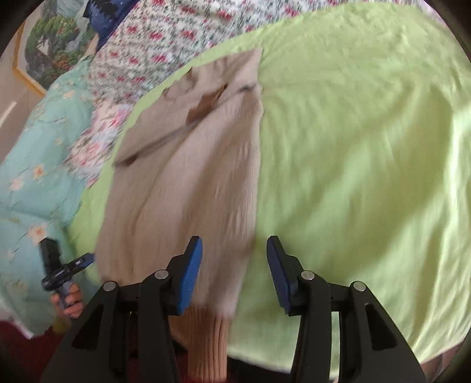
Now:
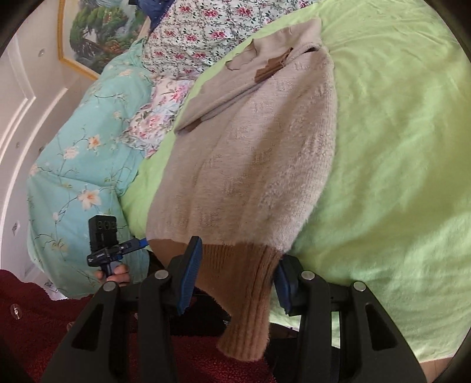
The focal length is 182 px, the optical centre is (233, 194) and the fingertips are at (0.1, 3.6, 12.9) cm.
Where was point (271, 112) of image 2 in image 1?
[197, 166]
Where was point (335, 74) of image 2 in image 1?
[262, 128]
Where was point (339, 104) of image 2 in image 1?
[260, 169]
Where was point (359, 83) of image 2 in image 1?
[283, 145]
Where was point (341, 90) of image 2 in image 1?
[265, 149]
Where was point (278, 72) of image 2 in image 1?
[208, 115]
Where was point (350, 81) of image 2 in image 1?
[275, 138]
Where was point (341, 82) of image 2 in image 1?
[266, 137]
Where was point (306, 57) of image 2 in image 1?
[237, 100]
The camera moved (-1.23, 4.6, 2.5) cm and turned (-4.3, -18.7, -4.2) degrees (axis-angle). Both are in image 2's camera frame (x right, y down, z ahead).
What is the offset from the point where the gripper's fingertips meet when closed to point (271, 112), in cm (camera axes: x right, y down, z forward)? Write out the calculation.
Same point in image 1: (197, 166)
Lens distortion: too large to triangulate
Estimated depth ≈ 20.1 cm
Right of the camera ≈ 4.6 cm
Down from the camera ≈ -10.0 cm
Offset = (right, down, depth) - fingertips = (4.6, -10.0, 20.1) - (0.1, 3.6, 12.9) = (4.5, -13.6, 7.2) cm
Would the fingertips close on that exact spot? no
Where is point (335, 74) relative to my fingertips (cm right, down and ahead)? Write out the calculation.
Same point in image 1: (262, 128)
Lens distortion: too large to triangulate
Estimated depth ≈ 14.4 cm
Right of the camera ≈ 11.3 cm
Down from the camera ≈ -13.2 cm
Offset = (right, down, depth) - fingertips = (11.3, -13.2, 14.4) - (0.1, 3.6, 12.9) = (11.2, -16.8, 1.5) cm
Would the fingertips close on that exact spot? no
